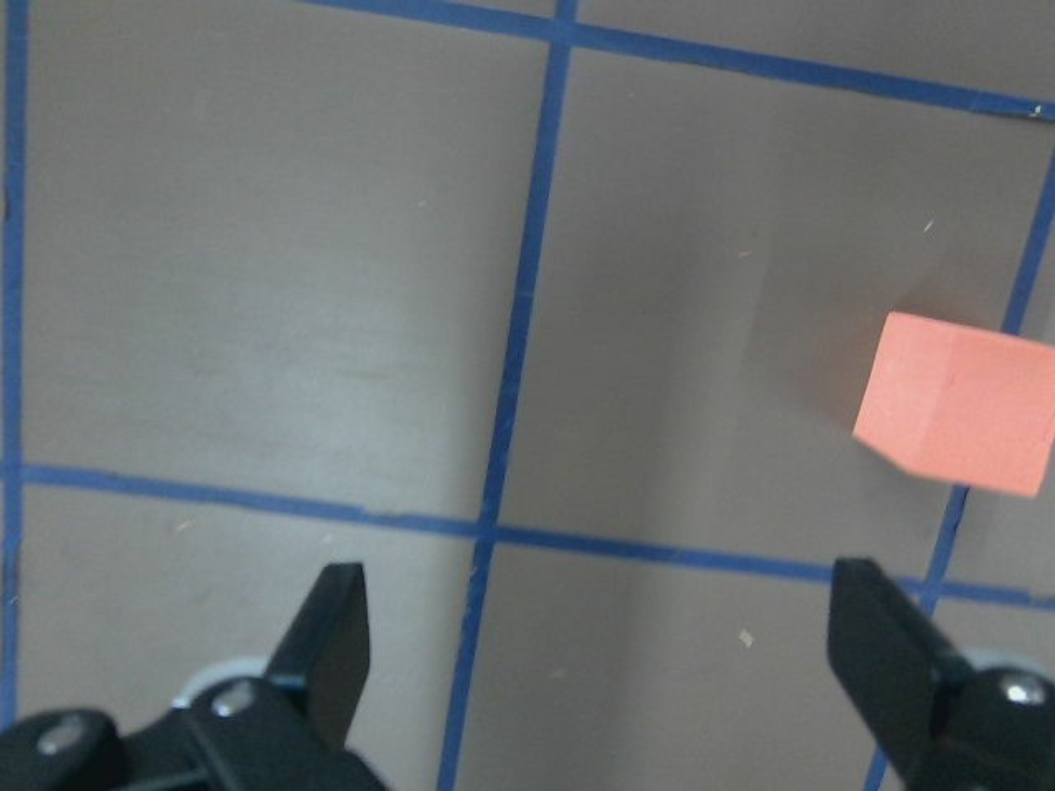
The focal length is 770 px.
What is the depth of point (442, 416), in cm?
38.1
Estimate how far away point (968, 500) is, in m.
0.399
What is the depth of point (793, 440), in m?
0.389
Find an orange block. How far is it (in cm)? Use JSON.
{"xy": [958, 407], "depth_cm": 32.5}
